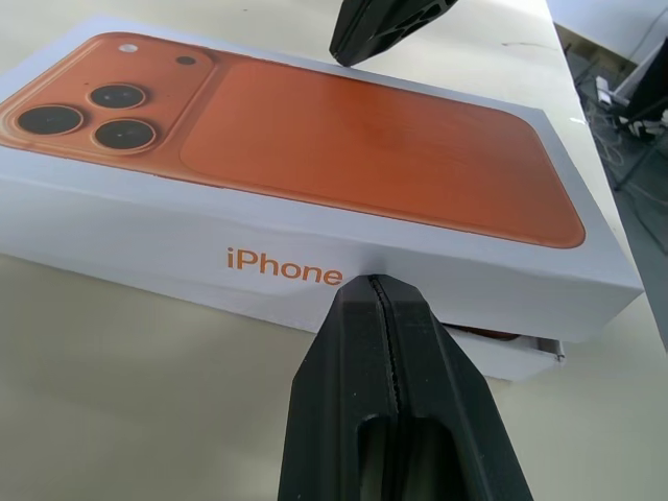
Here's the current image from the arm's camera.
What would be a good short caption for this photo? Black gripper at a phone box
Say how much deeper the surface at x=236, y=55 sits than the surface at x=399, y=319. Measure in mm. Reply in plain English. I'd say 74mm.
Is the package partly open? Yes, the lid is slightly raised and a gap shows at one end.
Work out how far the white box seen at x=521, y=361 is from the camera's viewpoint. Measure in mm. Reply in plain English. 119mm, roughly.
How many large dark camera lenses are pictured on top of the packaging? There are three large dark lenses pictured.
